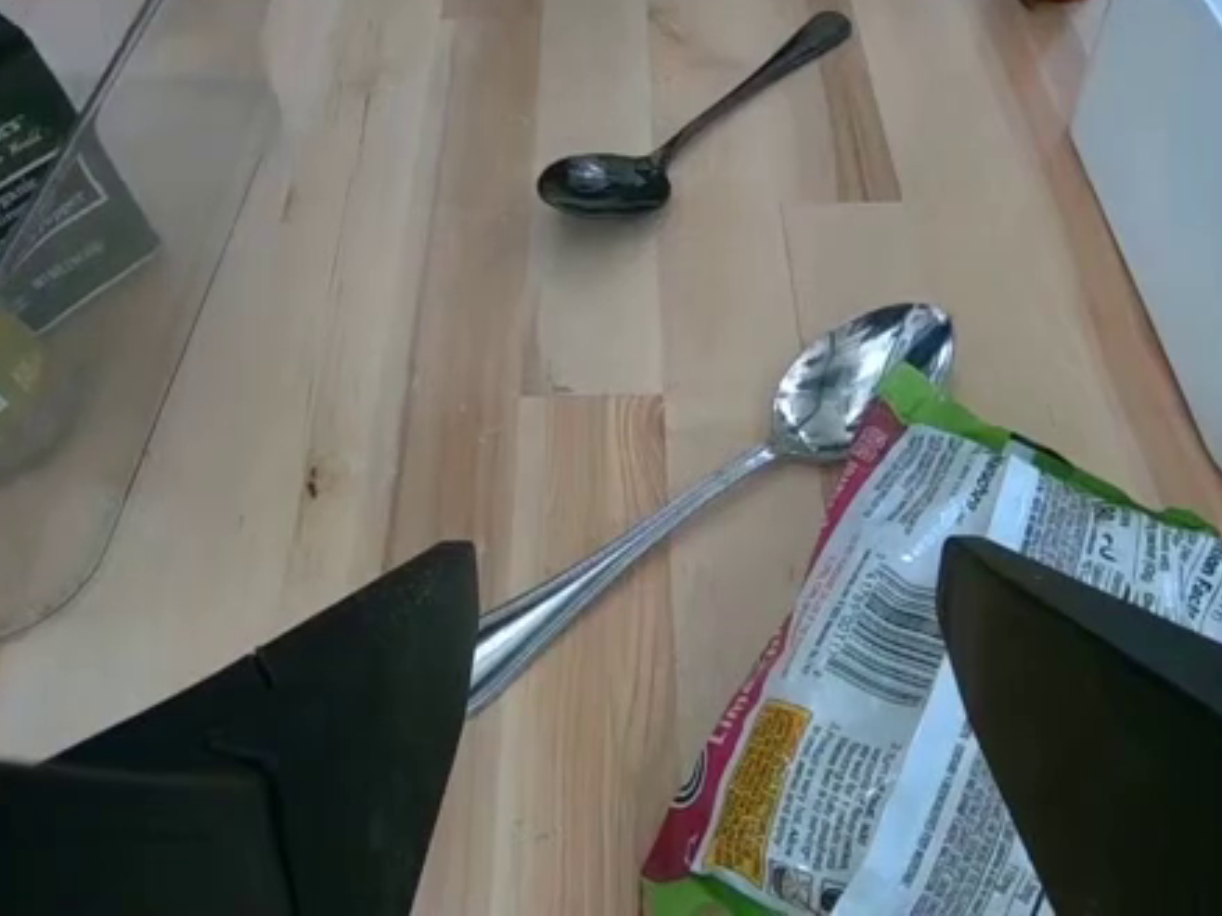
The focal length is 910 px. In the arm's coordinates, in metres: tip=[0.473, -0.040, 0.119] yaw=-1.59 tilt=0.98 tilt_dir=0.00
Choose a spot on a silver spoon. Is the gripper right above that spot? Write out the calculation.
Silver spoon: pixel (861, 391)
Going straight down, the gripper lands at: (707, 796)
Gap right in the image ≈ 0.048 m
Gap up in the image ≈ 0.107 m
Image right, in the arm's axes = (cos(yaw), sin(yaw)) = (cos(-1.59), sin(-1.59)) = (-0.019, -1.000)
Image up, in the arm's axes = (-sin(yaw), cos(yaw)) = (1.000, -0.019)
Move = gap right * image right + gap up * image up = 0.048 * (-0.019, -1.000) + 0.107 * (1.000, -0.019) = (0.106, -0.050) m
New position = tip + move = (0.473, -0.040) + (0.106, -0.050) = (0.579, -0.090) m
Length of the move = sqrt(0.106^2 + (-0.050)^2) = 0.117 m
Lined up (within 0.02 m)? 0.117 >= 0.02, so no
